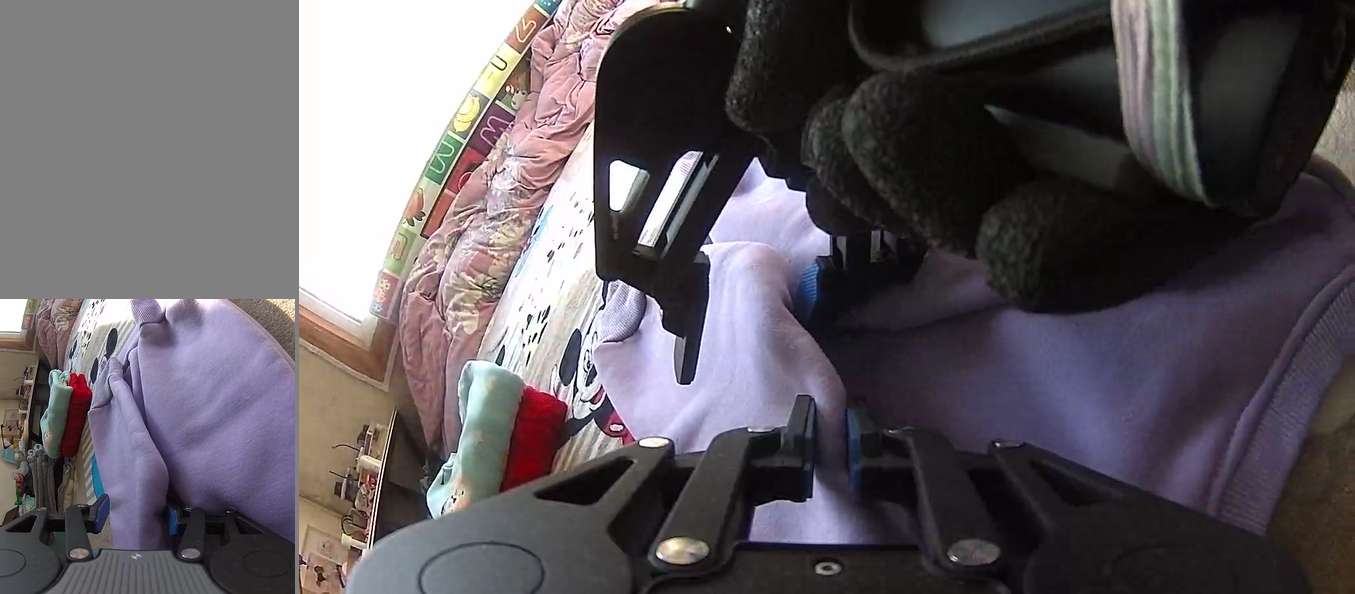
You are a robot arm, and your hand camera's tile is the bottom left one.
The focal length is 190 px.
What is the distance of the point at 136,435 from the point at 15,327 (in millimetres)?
1968

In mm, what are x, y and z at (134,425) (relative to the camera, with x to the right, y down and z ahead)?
(-10, -17, 151)

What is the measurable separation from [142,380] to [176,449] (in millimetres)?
77

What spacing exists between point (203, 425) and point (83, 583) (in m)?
0.105

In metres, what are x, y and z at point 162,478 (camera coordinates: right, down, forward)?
(0.009, 0.020, 0.116)

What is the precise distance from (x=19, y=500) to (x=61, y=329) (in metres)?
1.327

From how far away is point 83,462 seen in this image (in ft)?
1.426

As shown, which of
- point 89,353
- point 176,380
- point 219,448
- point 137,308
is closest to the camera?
point 219,448

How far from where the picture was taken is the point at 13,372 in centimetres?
154.4

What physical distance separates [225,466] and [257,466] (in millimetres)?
20

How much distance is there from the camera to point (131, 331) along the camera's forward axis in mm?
265

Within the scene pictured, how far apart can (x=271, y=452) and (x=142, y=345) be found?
0.156 metres

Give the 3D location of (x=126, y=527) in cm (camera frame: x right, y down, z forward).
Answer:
(-1.8, 7.0, 15.2)

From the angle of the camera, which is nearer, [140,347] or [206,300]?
[206,300]

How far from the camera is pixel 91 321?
0.560 metres

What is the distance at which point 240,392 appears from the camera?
9.6cm

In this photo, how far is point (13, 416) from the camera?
69.08 inches

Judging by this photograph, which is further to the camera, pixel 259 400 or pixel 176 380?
pixel 176 380

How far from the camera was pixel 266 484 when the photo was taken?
78mm

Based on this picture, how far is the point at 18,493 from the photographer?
1206mm

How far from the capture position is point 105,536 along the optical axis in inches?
11.82

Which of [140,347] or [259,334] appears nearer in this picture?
[259,334]

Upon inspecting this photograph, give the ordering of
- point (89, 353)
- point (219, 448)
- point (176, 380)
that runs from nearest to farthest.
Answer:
1. point (219, 448)
2. point (176, 380)
3. point (89, 353)
